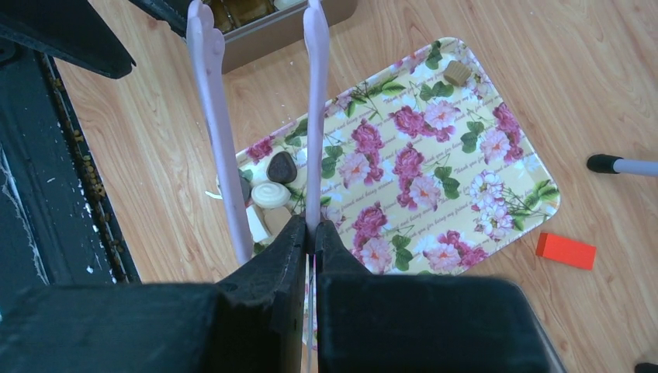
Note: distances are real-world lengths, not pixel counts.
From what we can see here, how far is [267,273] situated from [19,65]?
0.449m

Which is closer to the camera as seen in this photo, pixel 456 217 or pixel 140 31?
pixel 456 217

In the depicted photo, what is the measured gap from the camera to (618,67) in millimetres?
356

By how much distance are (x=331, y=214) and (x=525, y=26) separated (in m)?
0.295

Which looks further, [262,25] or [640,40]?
[640,40]

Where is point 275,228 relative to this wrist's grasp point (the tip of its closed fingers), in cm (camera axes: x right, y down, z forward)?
(-4.5, 2.6, 18.5)

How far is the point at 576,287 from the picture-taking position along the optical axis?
0.338 m

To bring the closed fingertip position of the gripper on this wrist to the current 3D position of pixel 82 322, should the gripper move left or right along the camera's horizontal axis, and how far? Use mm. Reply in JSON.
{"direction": "left", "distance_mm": 17}

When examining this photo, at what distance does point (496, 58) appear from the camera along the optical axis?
35.9 cm

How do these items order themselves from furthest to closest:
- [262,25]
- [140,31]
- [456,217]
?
[140,31]
[456,217]
[262,25]

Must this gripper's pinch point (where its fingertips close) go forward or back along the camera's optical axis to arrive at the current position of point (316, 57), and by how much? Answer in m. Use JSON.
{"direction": "back", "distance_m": 0.033}

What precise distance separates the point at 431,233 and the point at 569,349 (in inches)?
7.10

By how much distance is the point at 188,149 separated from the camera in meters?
0.354

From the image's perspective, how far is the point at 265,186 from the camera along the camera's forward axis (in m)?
0.329

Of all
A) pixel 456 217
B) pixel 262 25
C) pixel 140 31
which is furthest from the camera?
pixel 140 31

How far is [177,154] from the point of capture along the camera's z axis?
353 mm

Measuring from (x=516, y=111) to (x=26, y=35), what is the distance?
1.281 feet

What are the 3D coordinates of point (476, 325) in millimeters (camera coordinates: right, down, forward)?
(14, 13, 31)

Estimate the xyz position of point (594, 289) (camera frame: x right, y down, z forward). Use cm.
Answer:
(27.6, 10.7, 33.8)

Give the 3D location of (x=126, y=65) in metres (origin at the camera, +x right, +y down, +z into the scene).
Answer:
(-0.082, -0.049, 0.136)

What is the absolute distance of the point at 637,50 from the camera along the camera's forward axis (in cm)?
35.7

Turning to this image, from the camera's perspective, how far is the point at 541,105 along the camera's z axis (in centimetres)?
35.4

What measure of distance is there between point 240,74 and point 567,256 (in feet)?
1.265

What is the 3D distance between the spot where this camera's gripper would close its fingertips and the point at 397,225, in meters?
0.208

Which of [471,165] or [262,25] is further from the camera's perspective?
[471,165]

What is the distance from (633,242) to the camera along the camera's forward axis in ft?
1.119

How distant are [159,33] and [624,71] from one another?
50.8cm
